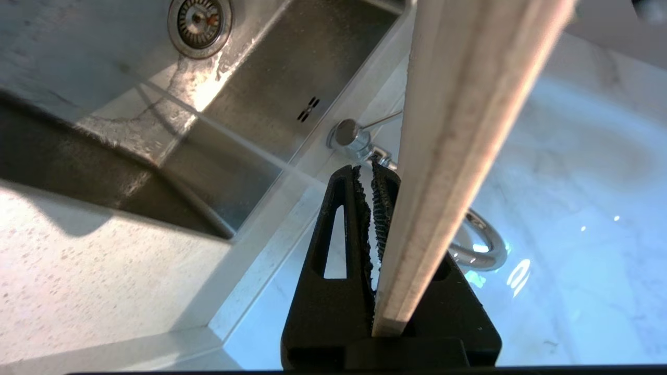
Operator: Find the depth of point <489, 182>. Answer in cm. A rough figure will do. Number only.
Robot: 58
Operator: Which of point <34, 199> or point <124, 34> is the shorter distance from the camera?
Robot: point <34, 199>
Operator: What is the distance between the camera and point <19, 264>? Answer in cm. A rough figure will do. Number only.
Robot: 26
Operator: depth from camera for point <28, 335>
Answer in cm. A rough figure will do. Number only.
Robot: 30
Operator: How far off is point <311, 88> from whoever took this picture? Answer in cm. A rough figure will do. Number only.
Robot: 58
